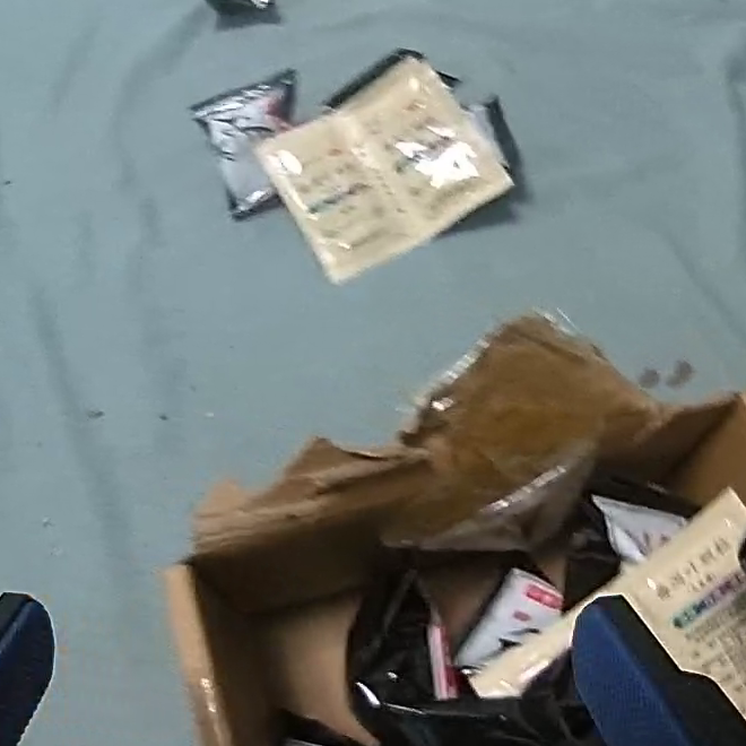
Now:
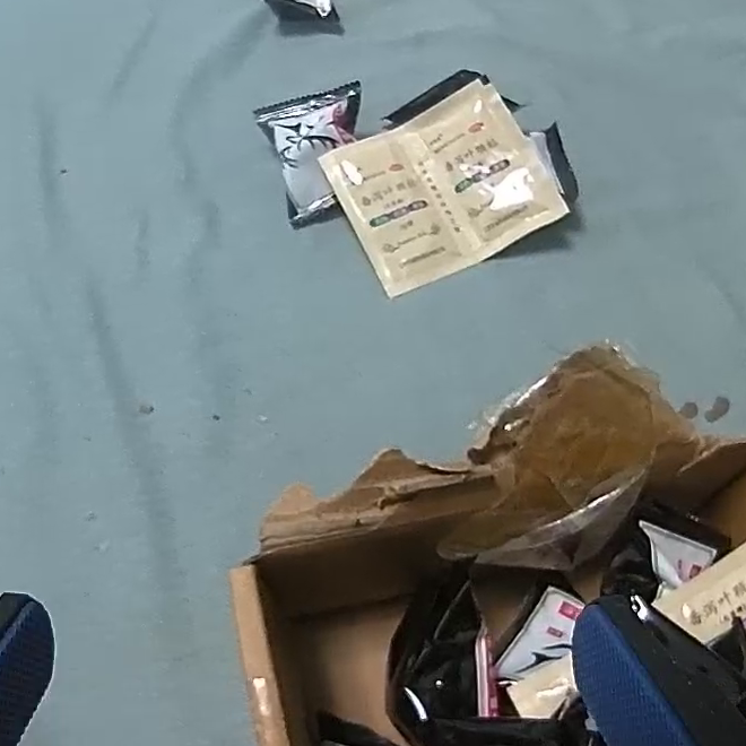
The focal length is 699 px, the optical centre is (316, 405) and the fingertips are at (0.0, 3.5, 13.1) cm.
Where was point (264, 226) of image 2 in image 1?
[205, 221]
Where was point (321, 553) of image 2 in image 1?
[257, 548]
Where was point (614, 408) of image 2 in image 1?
[552, 380]
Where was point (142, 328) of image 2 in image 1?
[88, 332]
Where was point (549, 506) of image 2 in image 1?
[495, 486]
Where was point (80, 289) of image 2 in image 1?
[27, 298]
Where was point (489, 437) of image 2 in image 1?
[420, 420]
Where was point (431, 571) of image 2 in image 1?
[381, 560]
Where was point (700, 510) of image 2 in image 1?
[664, 479]
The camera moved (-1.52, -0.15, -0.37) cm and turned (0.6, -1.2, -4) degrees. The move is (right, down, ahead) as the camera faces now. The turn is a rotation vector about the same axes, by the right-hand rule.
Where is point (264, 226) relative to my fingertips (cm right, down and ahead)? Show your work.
In image 1: (205, 221)
Lens distortion: too large to triangulate
Depth by eye ≈ 32.4 cm
Right of the camera ≈ -2.4 cm
Down from the camera ≈ -8.5 cm
Offset = (right, down, depth) - fingertips = (-2.4, -8.5, 32.4) - (0.0, 3.5, 13.1) = (-2.4, -12.0, 19.3) cm
Between the fingers? no
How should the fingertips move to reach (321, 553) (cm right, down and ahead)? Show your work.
In image 1: (257, 548)
Lens distortion: small
With the camera's turn undone = (257, 548) rotated by (-0.6, 1.2, 4) degrees = (262, 551)
Disparity in x = 262 - 321 = -59 px
Pixels from centre = 262 - 316 = -54 px
Depth = (focal length · move right - pixels from centre · move ahead) / disparity = (699 · (-1.52) - (-54) · (-0.37)) / (-59) = (-1062.48 - 19.98) / (-59) = -1082.46 / (-59) = 18.3 cm
Right of the camera = (x - centre x) · depth / focal length = (321 - 316) · 18.3 / 699 = 0.1 cm
Down from the camera = (y - centre y) · depth / focal length = (553 - 405) · 18.3 / 699 = 3.9 cm
Offset = (right, down, depth) - fingertips = (0.1, 3.9, 18.3) - (0.0, 3.5, 13.1) = (0.1, 0.4, 5.2) cm
Between the fingers? no
